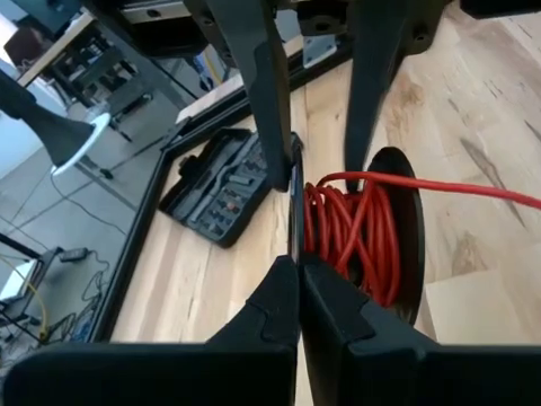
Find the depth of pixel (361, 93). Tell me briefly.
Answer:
Pixel (361, 93) appears at a camera distance of 12.1 cm.
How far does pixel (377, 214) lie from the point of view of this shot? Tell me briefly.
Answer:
Pixel (377, 214) sits 12.4 cm from the camera.
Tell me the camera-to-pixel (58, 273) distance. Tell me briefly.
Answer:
In this image, the depth of pixel (58, 273) is roughly 270.3 cm.
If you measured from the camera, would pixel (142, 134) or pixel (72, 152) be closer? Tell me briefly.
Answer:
Between pixel (142, 134) and pixel (72, 152), the lens is nearest to pixel (72, 152).
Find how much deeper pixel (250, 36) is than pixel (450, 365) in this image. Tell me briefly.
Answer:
Pixel (250, 36) is farther from the camera than pixel (450, 365) by 9.4 cm.
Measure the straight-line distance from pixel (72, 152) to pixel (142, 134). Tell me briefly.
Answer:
Pixel (142, 134) lies at a distance from pixel (72, 152) of about 185.8 cm.
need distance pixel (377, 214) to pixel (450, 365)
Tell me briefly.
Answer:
The direct distance between pixel (377, 214) and pixel (450, 365) works out to 9.1 cm.
